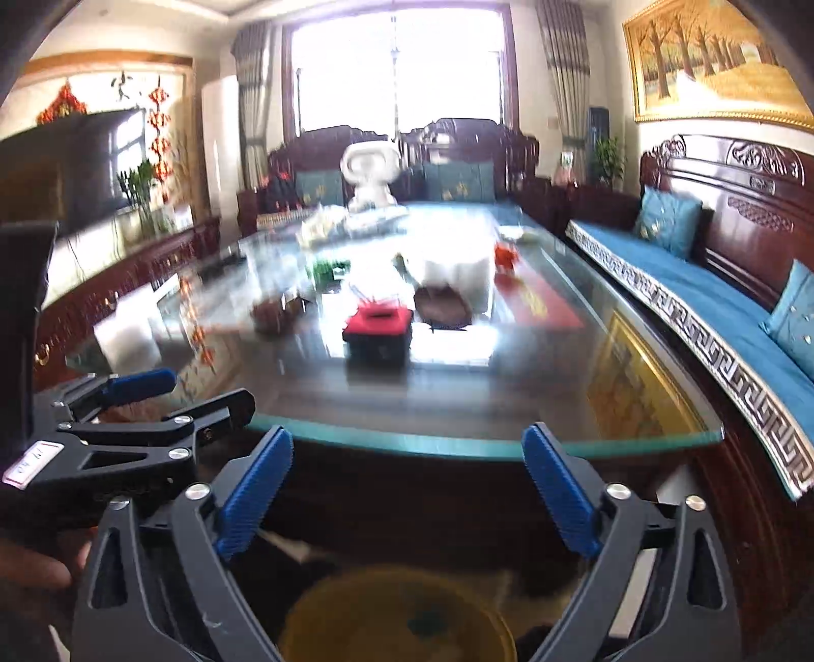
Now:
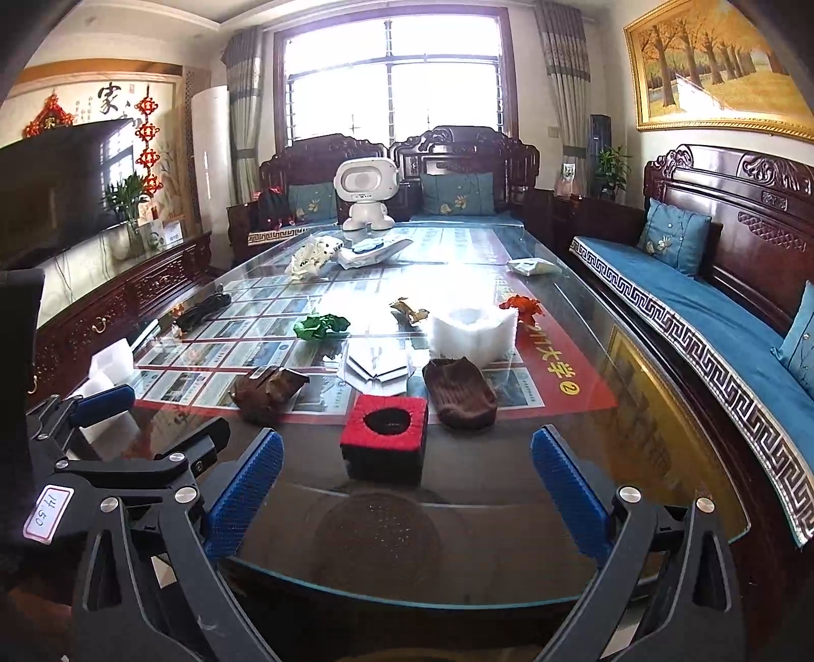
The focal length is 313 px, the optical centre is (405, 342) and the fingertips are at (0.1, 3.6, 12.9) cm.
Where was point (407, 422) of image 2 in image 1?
[396, 318]
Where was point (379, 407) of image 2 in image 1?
[374, 309]
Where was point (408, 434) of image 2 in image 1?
[396, 324]
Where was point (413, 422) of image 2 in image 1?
[400, 318]
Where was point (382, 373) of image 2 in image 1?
[379, 299]
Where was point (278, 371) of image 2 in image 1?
[290, 297]
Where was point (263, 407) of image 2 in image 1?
[277, 319]
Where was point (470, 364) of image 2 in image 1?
[452, 290]
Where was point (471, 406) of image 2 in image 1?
[451, 315]
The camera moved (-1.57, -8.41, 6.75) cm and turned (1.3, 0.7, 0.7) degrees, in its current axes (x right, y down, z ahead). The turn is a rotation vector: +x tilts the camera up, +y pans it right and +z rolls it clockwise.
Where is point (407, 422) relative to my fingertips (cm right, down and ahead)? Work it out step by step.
Same point in image 1: (396, 318)
Lens distortion: small
With the camera's turn undone = (396, 318) rotated by (-1.3, -0.7, -0.7) degrees = (392, 325)
Shift in y = 325 − 422 = -97 px
Pixels from centre = 325 − 342 = -17 px
Depth = (focal length × move down − pixels from centre × move ahead) / shift = (313 × (-8.41) − (-17) × 6.75) / (-97) = (-2632.33 − (-114.75)) / (-97) = -2517.58 / (-97) = 26.0 cm
Right of the camera ≈ 0.2 cm
Down from the camera ≈ 6.8 cm
From the fingertips = (right, down, depth) − fingertips = (0.2, 6.8, 26.0) − (0.1, 3.6, 12.9) = (0.1, 3.2, 13.1) cm
Would the fingertips close on that exact spot? no
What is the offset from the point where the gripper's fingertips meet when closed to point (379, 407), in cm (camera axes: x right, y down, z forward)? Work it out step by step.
Same point in image 1: (374, 309)
Lens distortion: small
With the camera's turn undone = (374, 309) rotated by (-1.3, -0.7, -0.7) degrees = (370, 317)
Shift in y = 317 − 407 = -90 px
Pixels from centre = 317 − 342 = -25 px
Depth = (focal length × move down − pixels from centre × move ahead) / shift = (313 × (-8.41) − (-25) × 6.75) / (-90) = (-2632.33 − (-168.75)) / (-90) = -2463.58 / (-90) = 27.4 cm
Right of the camera = (x − centre x) × depth / focal length = (379 − 405) × 27.4 / 313 = -2.3 cm
Down from the camera = (y − centre y) × depth / focal length = (407 − 342) × 27.4 / 313 = 5.7 cm
From the fingertips = (right, down, depth) − fingertips = (-2.3, 5.7, 27.4) − (0.1, 3.6, 12.9) = (-2.4, 2.1, 14.5) cm
Would the fingertips close on that exact spot? no
